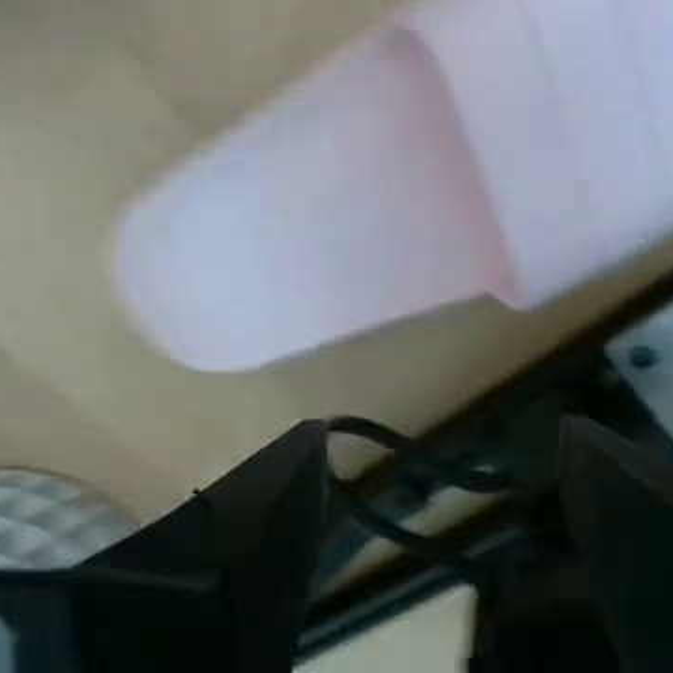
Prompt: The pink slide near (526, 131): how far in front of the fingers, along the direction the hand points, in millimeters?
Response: 72 millimeters.

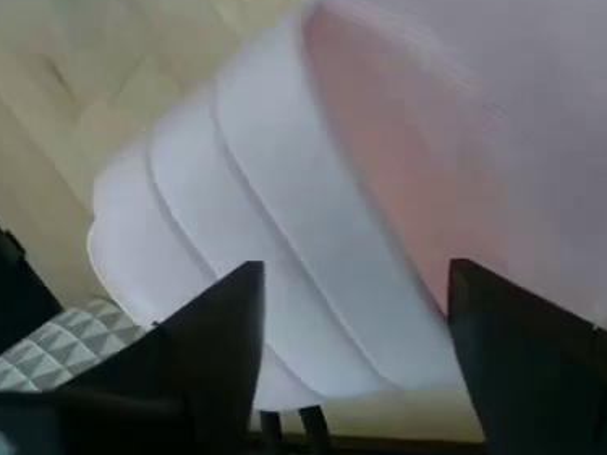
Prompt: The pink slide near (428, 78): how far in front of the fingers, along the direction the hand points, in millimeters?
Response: 20 millimeters.

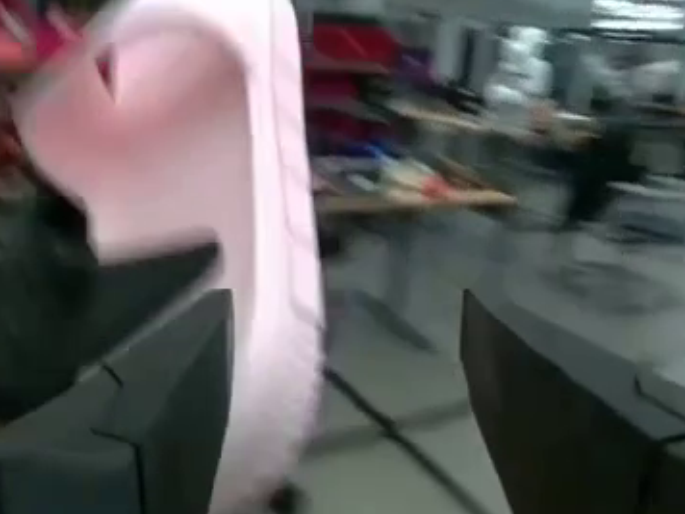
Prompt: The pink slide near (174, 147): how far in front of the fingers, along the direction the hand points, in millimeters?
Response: 123 millimeters.

